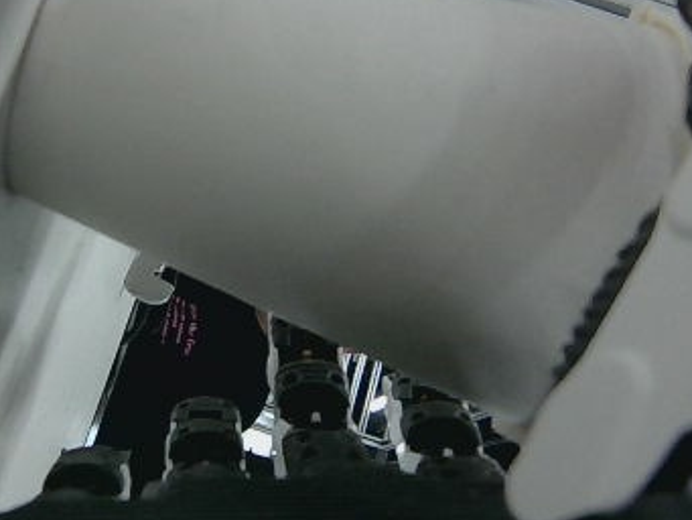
The point at (x=61, y=74) lies at roughly 14.4 cm from the camera.
In this image, the depth of the point at (x=532, y=307) is roughly 13.4 cm.
From the viewpoint of this photo, the point at (x=49, y=151) is 14.9 cm away.
A string stretched from the point at (x=49, y=151) to the point at (x=61, y=74) would measure 1.3 cm.
Between the point at (x=141, y=238) and the point at (x=488, y=153), the object deeper in the scene is the point at (x=141, y=238).
The camera is separated from the point at (x=368, y=98) by 13.3 cm.
In camera coordinates, the point at (x=33, y=33) has a depth of 14.6 cm.
